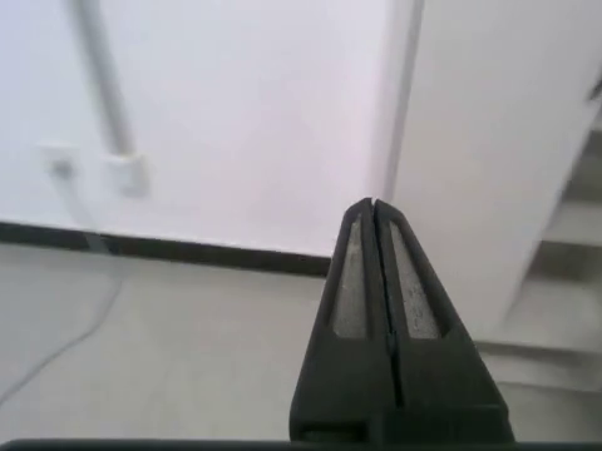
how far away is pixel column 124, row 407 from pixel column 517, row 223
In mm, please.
820 mm
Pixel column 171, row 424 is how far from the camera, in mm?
820 mm
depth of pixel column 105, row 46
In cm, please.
84.9 cm
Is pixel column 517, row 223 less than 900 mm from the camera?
yes
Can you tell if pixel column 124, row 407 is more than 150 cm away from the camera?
no
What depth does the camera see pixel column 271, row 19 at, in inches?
30.6 in
